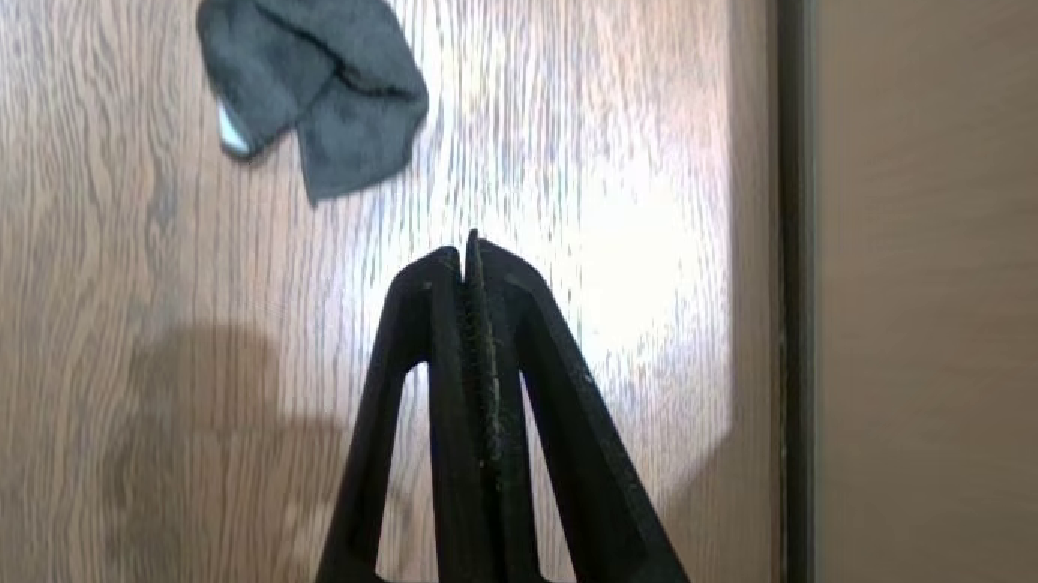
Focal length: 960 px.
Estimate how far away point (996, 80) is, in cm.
39.1
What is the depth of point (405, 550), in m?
0.599
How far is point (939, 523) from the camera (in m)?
0.423
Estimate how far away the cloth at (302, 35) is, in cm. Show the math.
Real size ~ 12.4 cm
Opposite edges: (200, 46), (400, 25)
Size in the image = sqrt((400 - 200)**2 + (46 - 25)**2) = 201 px
Distance = focal length * real size / size in the image = 960 * 12.4 / 201 = 59.2 cm
